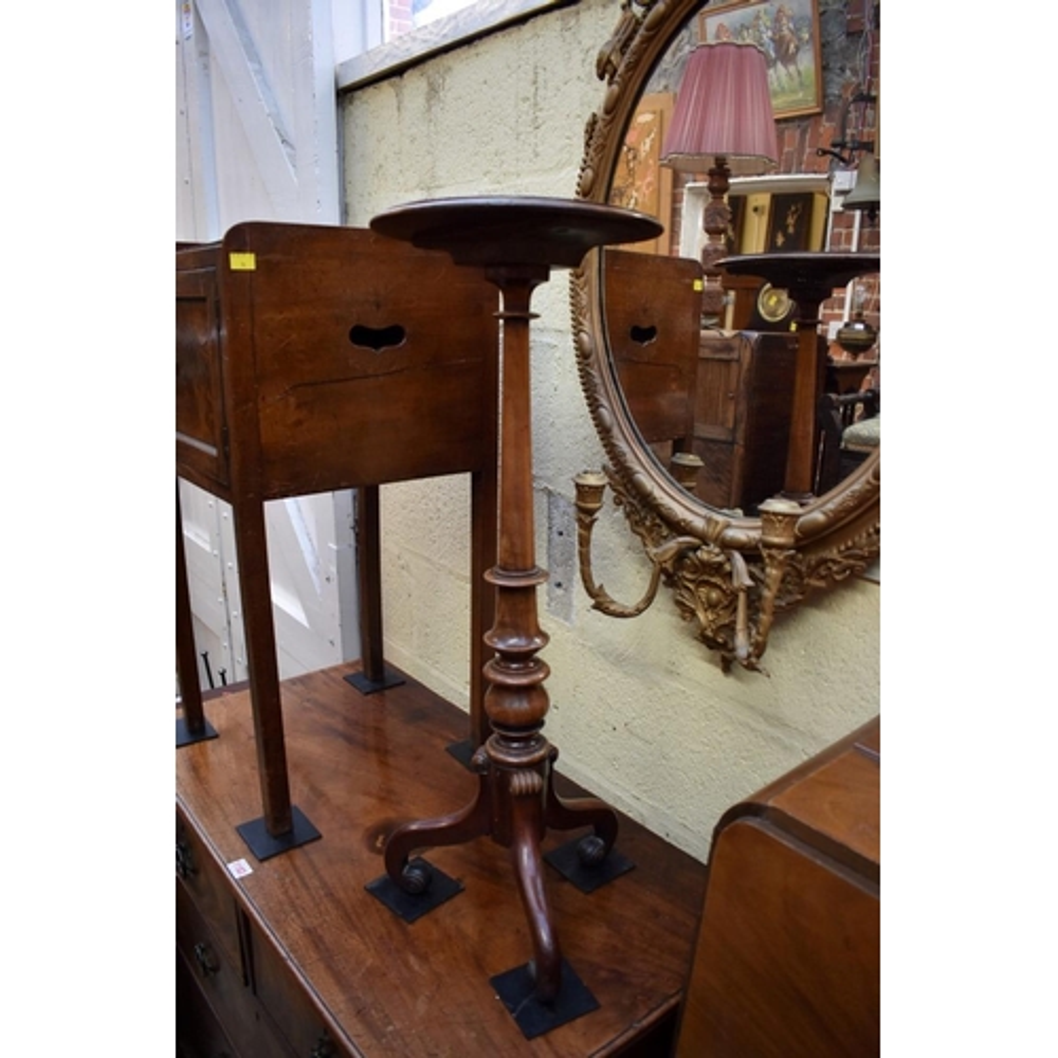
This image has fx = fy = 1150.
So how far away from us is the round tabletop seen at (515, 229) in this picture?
About 997 millimeters

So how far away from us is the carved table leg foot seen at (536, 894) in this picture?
About 1164 millimeters

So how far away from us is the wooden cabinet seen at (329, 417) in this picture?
About 1284 millimeters

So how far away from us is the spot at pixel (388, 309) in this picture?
About 1305 millimeters

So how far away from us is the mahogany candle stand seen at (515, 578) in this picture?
About 1139 millimeters

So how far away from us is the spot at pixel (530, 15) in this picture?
About 1392 millimeters

